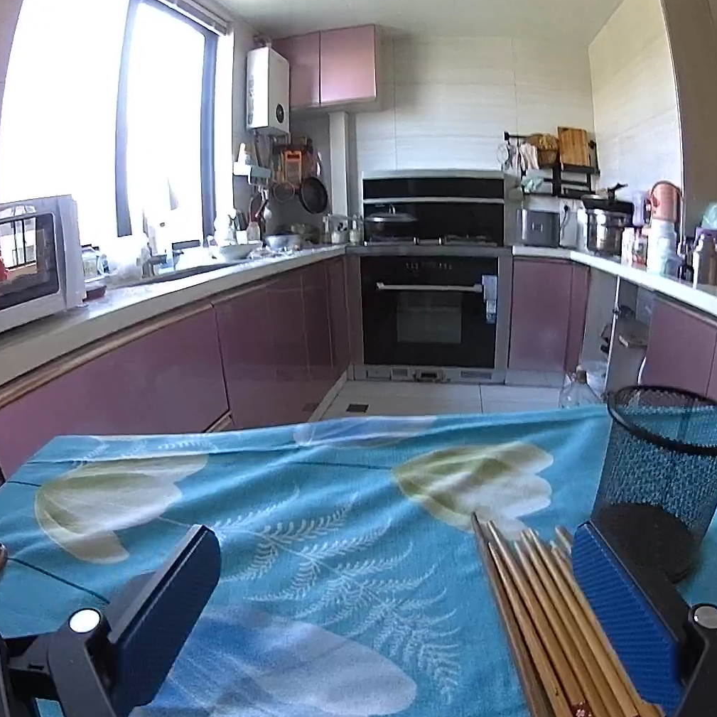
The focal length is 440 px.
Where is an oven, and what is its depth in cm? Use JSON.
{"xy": [432, 304], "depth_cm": 237.3}
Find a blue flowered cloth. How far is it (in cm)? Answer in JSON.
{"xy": [337, 712], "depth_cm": 15.6}
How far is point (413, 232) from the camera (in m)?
2.456
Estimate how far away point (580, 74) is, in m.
2.134
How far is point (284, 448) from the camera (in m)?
0.371
